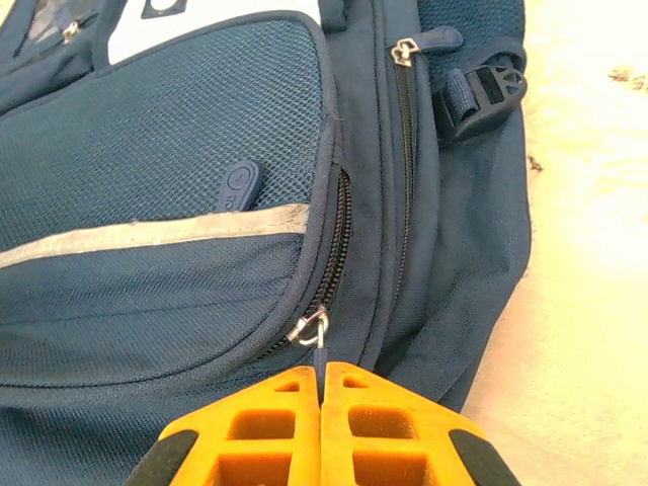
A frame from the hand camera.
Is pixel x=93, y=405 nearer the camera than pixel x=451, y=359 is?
Yes

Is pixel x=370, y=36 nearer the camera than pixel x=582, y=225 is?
Yes

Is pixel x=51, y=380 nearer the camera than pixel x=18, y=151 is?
Yes

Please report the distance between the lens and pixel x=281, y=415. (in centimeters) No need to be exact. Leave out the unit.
7

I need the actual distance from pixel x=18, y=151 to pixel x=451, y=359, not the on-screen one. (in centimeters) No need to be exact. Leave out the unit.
19

